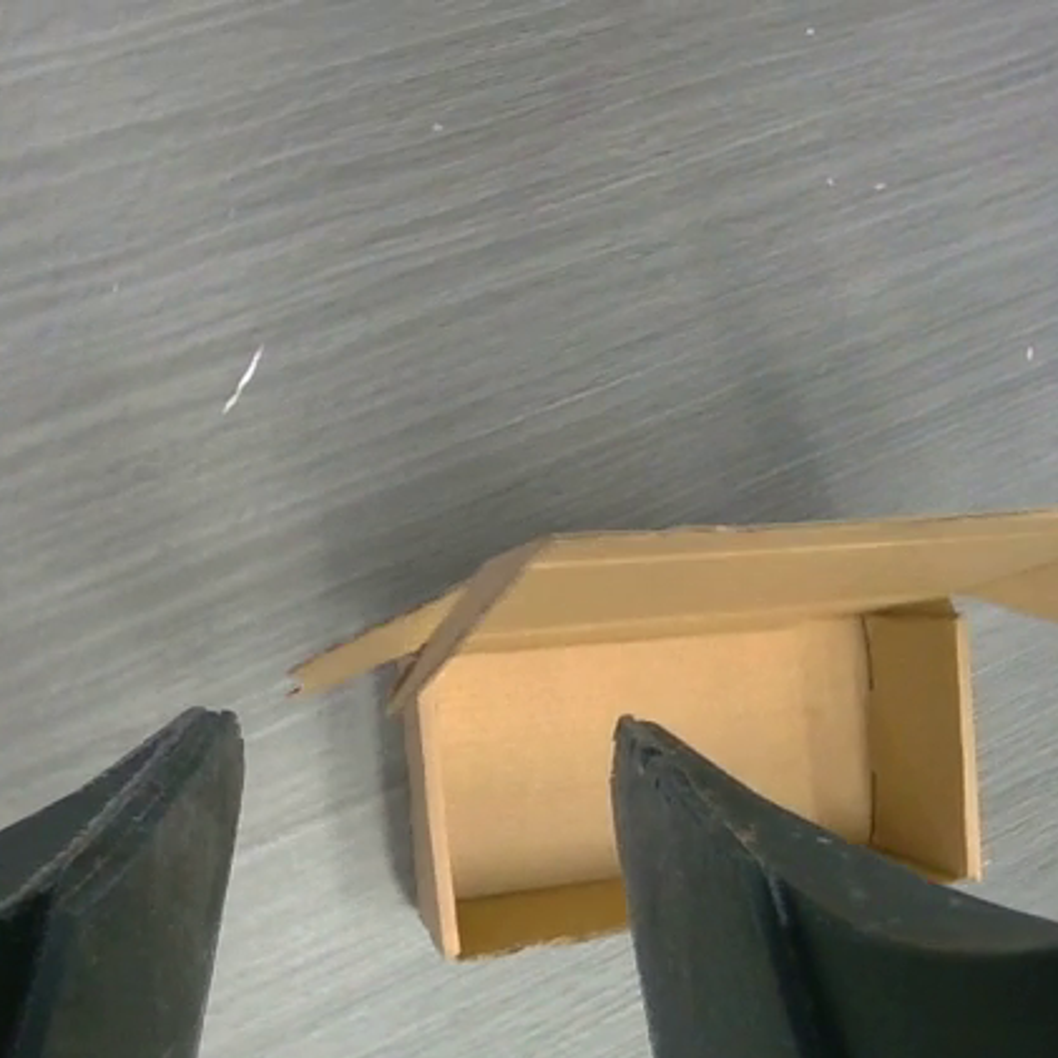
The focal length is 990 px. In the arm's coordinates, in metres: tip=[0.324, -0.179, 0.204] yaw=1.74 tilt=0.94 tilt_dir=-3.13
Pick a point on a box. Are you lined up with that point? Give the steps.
Box: pixel (800, 652)
Where the gripper would land, going straight down: (322, 689)
Gap right in the picture ≈ 0.180 m
Gap up in the picture ≈ 0.012 m
Picture right, in the arm's axes = (cos(yaw), sin(yaw)) = (cos(1.74), sin(1.74)) = (-0.168, 0.986)
Picture up, in the arm's axes = (-sin(yaw), cos(yaw)) = (-0.986, -0.168)
Move = gap right × picture right + gap up × picture up = 0.180 × (-0.168, 0.986) + 0.012 × (-0.986, -0.168) = (-0.042, 0.175) m
Goal = tip + move = (0.324, -0.179) + (-0.042, 0.175) = (0.282, -0.004) m
Length of the move = √((-0.042)² + 0.175²) = 0.180 m
Lined up (within 0.02 m)? 0.180 ≥ 0.02, so no
